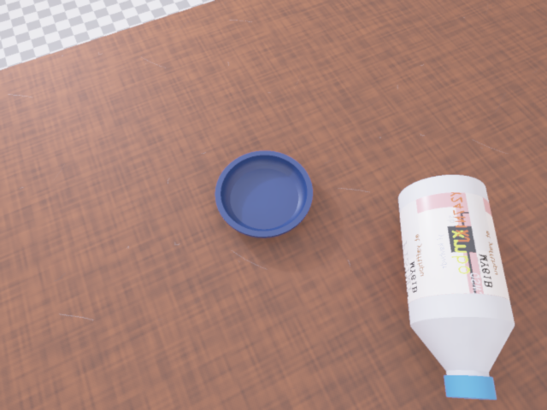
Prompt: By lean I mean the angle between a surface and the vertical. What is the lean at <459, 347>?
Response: 45 deg

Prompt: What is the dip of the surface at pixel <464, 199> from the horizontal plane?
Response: 4 deg

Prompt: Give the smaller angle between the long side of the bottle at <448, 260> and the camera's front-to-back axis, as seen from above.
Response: 5 deg

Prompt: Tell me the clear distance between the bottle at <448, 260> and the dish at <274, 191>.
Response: 7 cm

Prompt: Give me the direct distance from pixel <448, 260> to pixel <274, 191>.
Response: 16 cm

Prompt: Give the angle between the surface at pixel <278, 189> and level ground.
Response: 0 deg

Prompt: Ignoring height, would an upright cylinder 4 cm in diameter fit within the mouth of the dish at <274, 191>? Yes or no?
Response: yes

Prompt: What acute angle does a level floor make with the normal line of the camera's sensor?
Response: 63 deg

